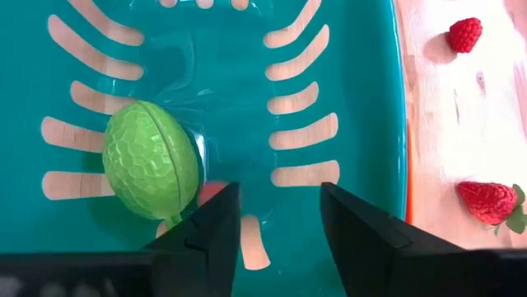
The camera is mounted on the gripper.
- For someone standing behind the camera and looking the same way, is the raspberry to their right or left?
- right
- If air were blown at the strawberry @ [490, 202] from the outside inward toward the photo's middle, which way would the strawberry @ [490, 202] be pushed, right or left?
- left
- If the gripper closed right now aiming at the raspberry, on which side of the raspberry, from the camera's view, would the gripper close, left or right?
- left
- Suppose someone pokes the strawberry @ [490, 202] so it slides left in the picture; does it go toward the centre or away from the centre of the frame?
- toward the centre
